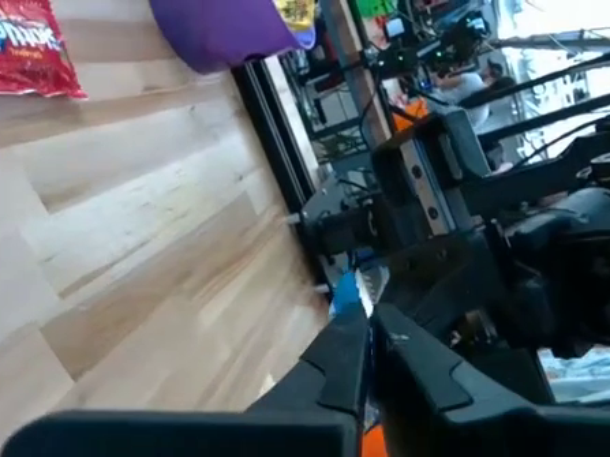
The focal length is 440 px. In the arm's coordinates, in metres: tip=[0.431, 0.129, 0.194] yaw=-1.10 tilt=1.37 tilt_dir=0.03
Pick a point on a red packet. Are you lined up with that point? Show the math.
Red packet: pixel (4, 44)
Where the gripper would land if lowered vertically: left of the image
Error right in the image ≈ -0.074 m, after correcting for the viewing angle (in raw pixels, the point is right of the landing spot)
Error up in the image ≈ 0.196 m
Image right, in the arm's axes = (cos(yaw), sin(yaw)) = (cos(-1.10), sin(-1.10)) = (0.454, -0.891)
Image up, in the arm's axes = (-sin(yaw), cos(yaw)) = (0.891, 0.454)
Move = error right × image right + error up × image up = -0.074 × (0.454, -0.891) + 0.196 × (0.891, 0.454) = (0.141, 0.155) m
Target = tip + move = (0.431, 0.129) + (0.141, 0.155) = (0.572, 0.284) m
Distance to move = √(0.141² + 0.155²) = 0.210 m
Lined up (within 0.02 m)? 0.210 ≥ 0.02, so no
